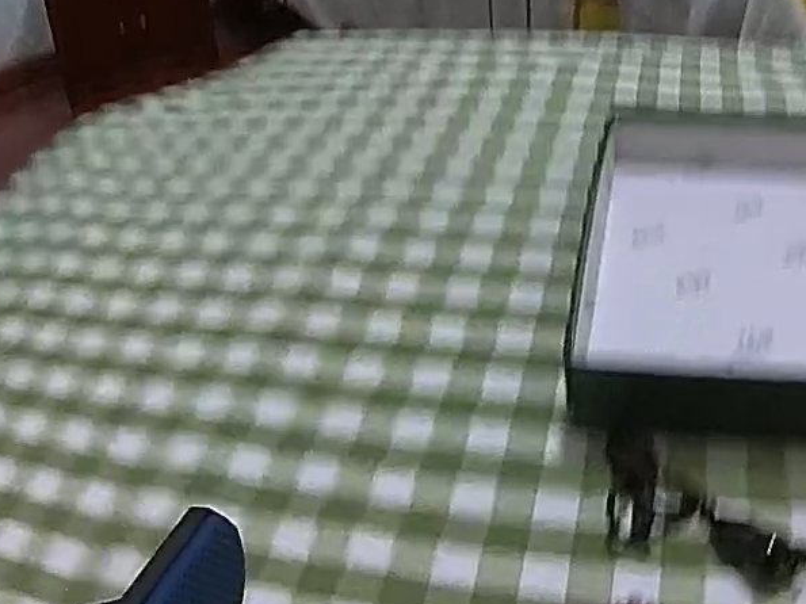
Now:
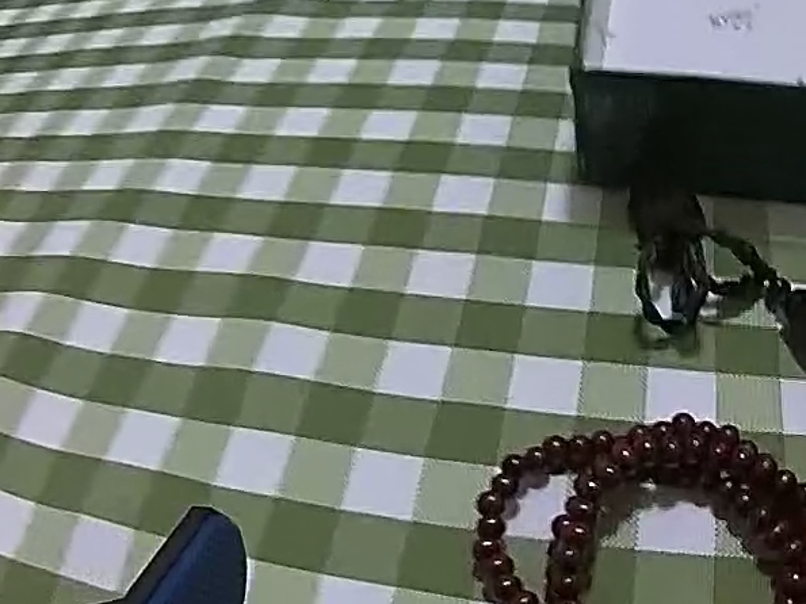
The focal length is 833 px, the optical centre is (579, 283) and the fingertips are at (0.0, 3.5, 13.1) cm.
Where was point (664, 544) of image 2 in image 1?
out of view
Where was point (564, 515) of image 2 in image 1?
out of view
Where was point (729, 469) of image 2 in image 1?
out of view
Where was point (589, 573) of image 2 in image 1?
out of view
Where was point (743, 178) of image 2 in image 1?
[689, 427]
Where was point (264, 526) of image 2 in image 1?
out of view
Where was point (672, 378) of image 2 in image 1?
[630, 573]
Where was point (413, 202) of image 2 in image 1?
[452, 444]
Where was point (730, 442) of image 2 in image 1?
out of view
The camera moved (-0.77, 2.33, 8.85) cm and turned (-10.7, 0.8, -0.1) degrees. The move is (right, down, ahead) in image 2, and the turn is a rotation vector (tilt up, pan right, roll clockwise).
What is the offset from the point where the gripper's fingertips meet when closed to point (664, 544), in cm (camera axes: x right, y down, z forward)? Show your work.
In image 1: out of view, so can't triangulate
Depth ≈ 14.9 cm
Right of the camera ≈ 1.6 cm
Down from the camera ≈ 4.8 cm
From the fingertips = (right, down, depth) − fingertips = (1.6, 4.8, 14.9) − (0.0, 3.5, 13.1) = (1.6, 1.3, 1.8) cm
Between the fingers? maybe
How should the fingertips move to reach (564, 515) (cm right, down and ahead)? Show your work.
In image 1: out of view, so can't triangulate
Depth ≈ 14.8 cm
Right of the camera = (x − centre x) × depth / focal length = (564 − 579) × 14.8 / 833 = -0.3 cm
Down from the camera = (y − centre y) × depth / focal length = (515 − 283) × 14.8 / 833 = 4.1 cm
From the fingertips = (right, down, depth) − fingertips = (-0.3, 4.1, 14.8) − (0.0, 3.5, 13.1) = (-0.3, 0.6, 1.7) cm
Between the fingers? maybe
